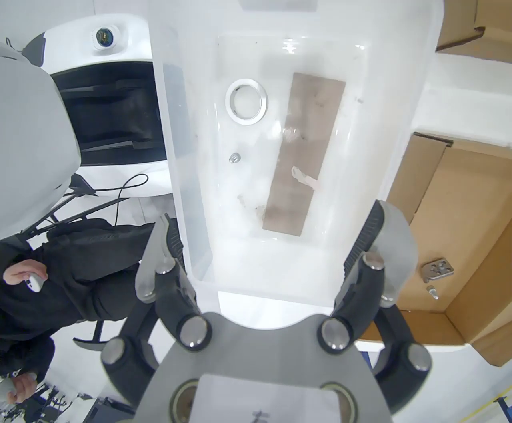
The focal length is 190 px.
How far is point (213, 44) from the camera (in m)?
0.20
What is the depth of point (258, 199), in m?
0.29
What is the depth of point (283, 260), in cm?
33.6
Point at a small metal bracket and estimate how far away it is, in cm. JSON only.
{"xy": [439, 269], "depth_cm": 29.0}
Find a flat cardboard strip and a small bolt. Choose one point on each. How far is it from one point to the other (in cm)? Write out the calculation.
Flat cardboard strip: pixel (316, 104), depth ≈ 22.3 cm
Small bolt: pixel (233, 157), depth ≈ 25.2 cm
Offset in the image plane ≈ 11.4 cm
Depth offset = 25.2 − 22.3 = 2.9 cm
Distance = √(offset in the image plane² + depth offset²) = √(11.4² + 2.9²) = 11.8 cm
